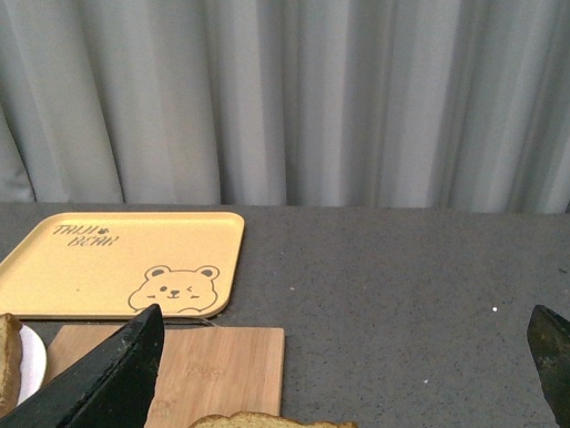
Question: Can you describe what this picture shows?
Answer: A dark speckled table in front of a grey curtain holds a yellow board with a bear drawing, a wooden board, and some brown bread-like food, part of it on a white plate, with black gripper fingers at the sides.

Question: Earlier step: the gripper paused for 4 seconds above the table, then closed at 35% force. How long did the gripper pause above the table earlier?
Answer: It paused for 4 seconds.

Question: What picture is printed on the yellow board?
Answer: It has a simple line drawing of a bear's face on it.

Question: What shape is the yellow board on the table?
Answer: Rectangular with rounded corners

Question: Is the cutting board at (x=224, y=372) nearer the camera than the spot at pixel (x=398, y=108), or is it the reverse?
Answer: cutting board at (x=224, y=372)

